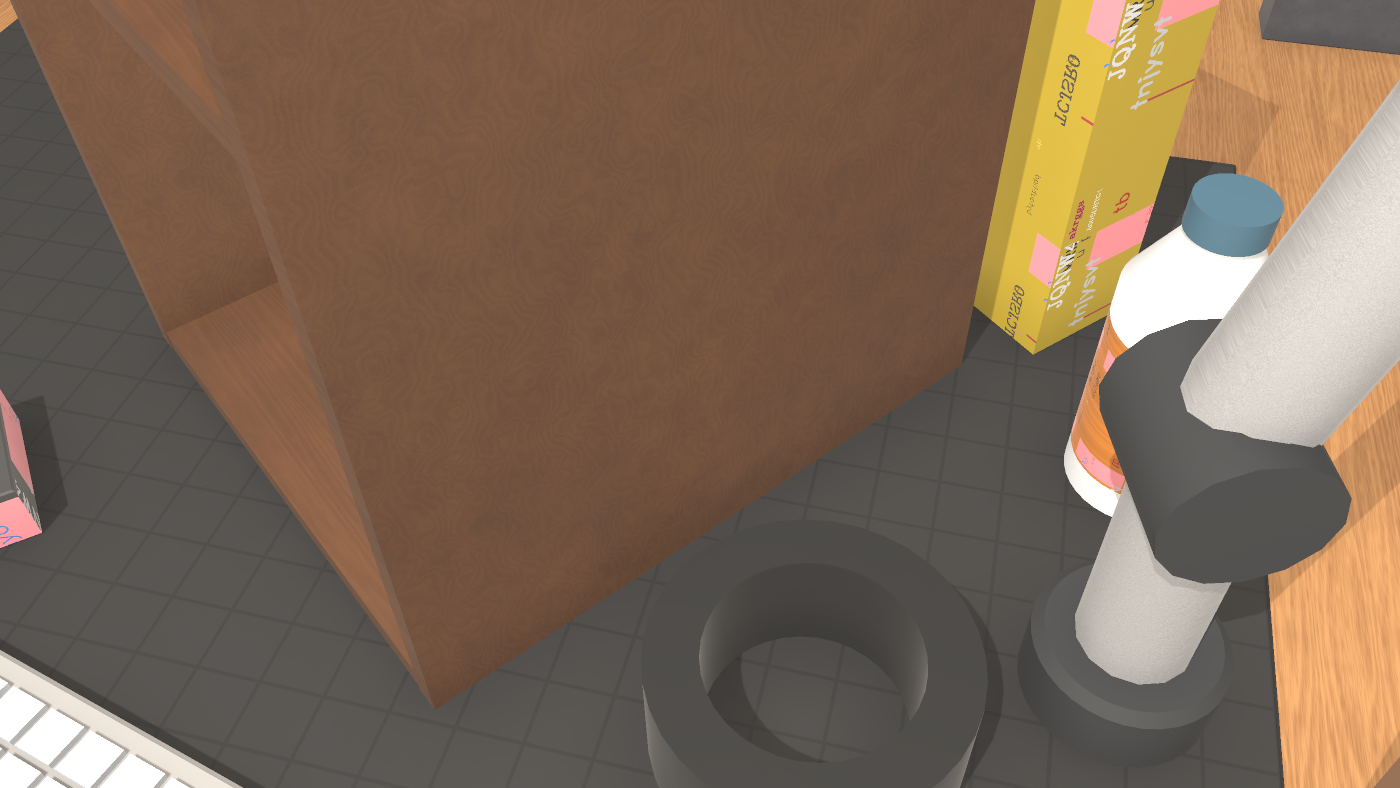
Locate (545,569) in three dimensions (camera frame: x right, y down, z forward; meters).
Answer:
(-0.056, 0.063, 0.442)

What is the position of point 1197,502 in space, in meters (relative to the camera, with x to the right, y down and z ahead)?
(0.133, 0.029, 0.326)

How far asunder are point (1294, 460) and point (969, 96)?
0.184 meters

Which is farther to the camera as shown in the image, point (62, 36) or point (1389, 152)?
point (62, 36)

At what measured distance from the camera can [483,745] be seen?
43.8cm

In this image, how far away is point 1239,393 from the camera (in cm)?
32.2

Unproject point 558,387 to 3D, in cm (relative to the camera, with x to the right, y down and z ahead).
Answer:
(-4.5, -0.2, 38.7)

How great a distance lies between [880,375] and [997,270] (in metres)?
0.091

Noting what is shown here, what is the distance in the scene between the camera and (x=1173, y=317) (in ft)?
1.418

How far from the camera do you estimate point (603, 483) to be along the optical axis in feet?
1.423

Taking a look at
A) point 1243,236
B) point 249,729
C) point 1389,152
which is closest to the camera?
point 1389,152

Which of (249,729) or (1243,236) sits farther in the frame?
(249,729)

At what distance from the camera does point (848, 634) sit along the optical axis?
459 mm

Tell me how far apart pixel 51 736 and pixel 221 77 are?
0.280 metres

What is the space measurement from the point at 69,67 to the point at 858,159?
0.309 m

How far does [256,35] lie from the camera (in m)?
0.256

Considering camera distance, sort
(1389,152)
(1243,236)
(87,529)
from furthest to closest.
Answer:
(87,529) → (1243,236) → (1389,152)

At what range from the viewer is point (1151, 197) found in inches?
21.29

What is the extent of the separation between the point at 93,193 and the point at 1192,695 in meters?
0.596

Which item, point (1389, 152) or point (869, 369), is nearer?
point (1389, 152)

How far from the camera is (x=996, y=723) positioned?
17.39 inches

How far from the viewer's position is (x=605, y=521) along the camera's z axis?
1.473 feet

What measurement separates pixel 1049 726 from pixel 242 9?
0.346 metres
